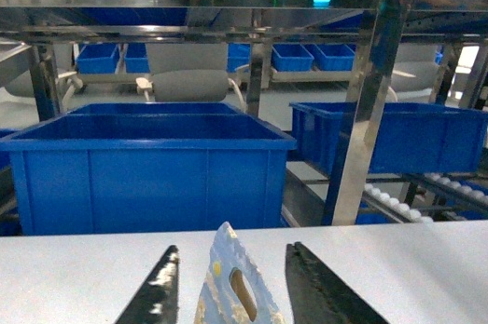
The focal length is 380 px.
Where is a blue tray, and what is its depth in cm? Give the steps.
Location: (202, 166)
Opposite edges: (14, 175), (284, 168)
Span in pixels = sqrt((284 - 14)^2 + (175 - 168)^2) = 270 px
Actual span: about 43.2 cm
Depth = focal length * actual span / span in pixels = 380 * 43.2 / 270 = 60.8 cm
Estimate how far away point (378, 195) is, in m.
0.866
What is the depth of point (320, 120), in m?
1.005
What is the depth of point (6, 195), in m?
0.856
